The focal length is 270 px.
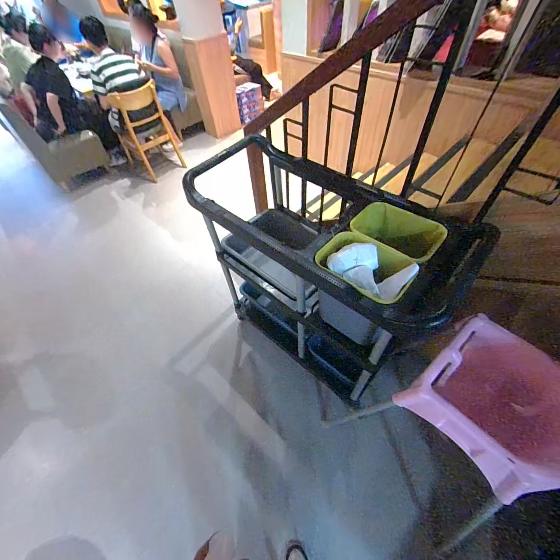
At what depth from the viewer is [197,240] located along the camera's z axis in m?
2.429

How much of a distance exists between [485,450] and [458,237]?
0.598 m

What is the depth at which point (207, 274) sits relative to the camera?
2198mm

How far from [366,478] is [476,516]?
439mm

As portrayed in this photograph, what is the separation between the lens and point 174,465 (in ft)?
4.662

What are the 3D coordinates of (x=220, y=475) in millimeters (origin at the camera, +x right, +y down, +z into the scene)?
(-302, 987, 1371)

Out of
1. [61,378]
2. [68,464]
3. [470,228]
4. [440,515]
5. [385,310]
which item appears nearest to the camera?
[385,310]

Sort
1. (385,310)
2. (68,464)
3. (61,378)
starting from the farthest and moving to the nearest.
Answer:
(61,378) > (68,464) > (385,310)

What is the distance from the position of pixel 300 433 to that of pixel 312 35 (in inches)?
105.00

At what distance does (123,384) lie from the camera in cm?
174.5

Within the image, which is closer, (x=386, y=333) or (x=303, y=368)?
(x=386, y=333)

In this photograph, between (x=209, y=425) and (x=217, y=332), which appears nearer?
(x=209, y=425)

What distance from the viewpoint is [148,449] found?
1505 mm

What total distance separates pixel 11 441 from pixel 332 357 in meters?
1.846

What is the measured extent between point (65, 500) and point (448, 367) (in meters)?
1.872

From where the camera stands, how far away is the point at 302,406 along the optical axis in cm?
140.6

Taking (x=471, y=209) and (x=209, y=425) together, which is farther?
(x=209, y=425)

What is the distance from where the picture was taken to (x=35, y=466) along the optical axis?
4.745 ft

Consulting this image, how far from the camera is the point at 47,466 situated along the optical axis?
1448mm

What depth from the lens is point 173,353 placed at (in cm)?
183.6

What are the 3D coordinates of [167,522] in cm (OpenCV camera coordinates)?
(-52.9, 113.9, 127.2)

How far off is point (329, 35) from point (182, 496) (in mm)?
3057

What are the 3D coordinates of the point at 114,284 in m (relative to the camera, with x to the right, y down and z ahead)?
(-1.468, 0.036, 2.397)
